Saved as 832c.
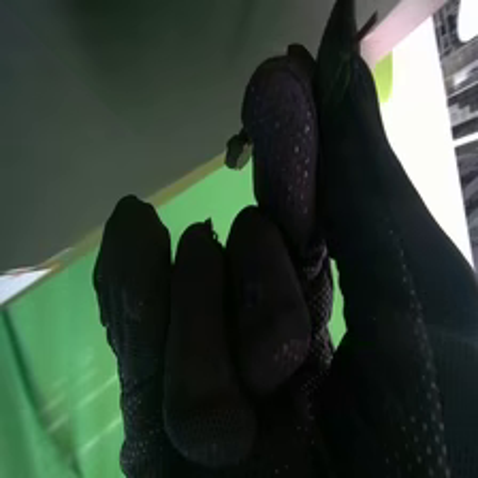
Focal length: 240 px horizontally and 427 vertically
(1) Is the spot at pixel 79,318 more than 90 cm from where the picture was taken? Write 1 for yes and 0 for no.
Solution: 1
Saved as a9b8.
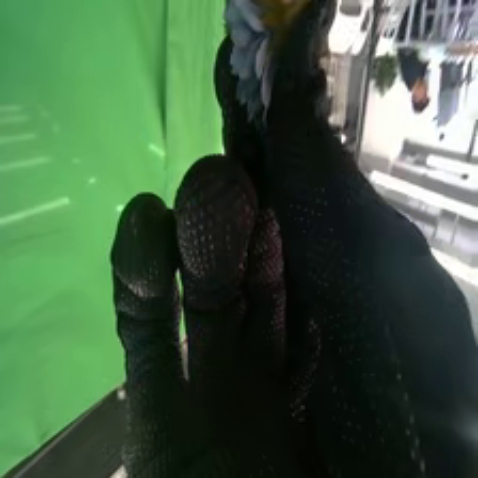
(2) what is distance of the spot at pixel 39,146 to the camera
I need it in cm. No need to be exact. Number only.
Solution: 83
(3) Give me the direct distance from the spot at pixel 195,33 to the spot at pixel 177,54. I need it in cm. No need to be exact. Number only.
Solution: 11
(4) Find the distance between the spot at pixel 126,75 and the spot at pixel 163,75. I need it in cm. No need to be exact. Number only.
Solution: 16
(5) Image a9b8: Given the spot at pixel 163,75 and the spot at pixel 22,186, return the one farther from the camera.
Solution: spot at pixel 163,75
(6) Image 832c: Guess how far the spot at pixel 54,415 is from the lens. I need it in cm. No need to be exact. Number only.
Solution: 109
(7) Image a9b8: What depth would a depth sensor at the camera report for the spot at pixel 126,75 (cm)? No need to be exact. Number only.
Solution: 97
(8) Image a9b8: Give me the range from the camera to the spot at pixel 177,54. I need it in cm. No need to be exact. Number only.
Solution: 109
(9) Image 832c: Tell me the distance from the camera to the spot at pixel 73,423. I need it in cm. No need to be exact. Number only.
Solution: 112
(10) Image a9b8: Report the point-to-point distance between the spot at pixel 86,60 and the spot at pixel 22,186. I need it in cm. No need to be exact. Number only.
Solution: 33
